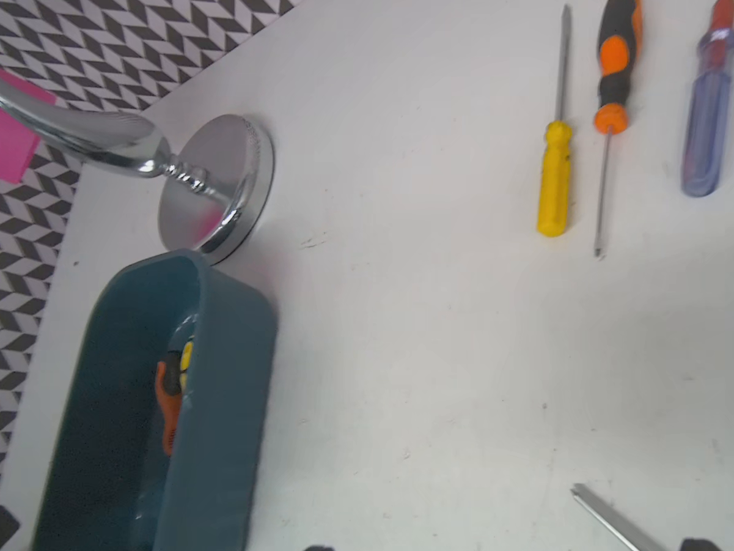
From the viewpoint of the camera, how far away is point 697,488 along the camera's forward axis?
14.5 centimetres

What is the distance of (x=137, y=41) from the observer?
60.5 centimetres

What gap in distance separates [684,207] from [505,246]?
101 millimetres

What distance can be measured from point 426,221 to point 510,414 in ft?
0.46

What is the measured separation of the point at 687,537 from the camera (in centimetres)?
14.2

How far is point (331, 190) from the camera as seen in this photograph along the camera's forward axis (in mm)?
372

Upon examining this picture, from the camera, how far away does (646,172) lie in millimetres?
202

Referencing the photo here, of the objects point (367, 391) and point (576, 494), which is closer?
point (576, 494)

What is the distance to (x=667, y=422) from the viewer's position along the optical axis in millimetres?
160

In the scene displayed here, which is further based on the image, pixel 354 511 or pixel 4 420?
pixel 4 420

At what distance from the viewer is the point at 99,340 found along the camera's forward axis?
0.42m

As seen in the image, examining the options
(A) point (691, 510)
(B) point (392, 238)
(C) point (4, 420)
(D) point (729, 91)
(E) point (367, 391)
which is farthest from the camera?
(C) point (4, 420)

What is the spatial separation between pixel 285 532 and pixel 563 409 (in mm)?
211

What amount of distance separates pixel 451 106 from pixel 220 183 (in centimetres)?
24.2

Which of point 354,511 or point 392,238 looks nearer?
point 354,511

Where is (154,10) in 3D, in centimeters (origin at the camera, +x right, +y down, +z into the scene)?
(-22.0, -27.0, 56.9)

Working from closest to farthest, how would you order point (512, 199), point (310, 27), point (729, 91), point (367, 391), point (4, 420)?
point (729, 91) → point (512, 199) → point (367, 391) → point (310, 27) → point (4, 420)

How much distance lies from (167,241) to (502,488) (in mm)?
401

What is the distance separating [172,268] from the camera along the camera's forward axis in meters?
0.39

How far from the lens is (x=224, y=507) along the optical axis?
0.30m

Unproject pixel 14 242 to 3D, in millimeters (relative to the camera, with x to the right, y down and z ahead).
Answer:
(-446, -33, 701)

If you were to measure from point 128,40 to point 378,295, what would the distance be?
0.49 metres

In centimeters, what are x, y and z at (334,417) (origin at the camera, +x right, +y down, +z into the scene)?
(-2.0, 9.4, 29.5)
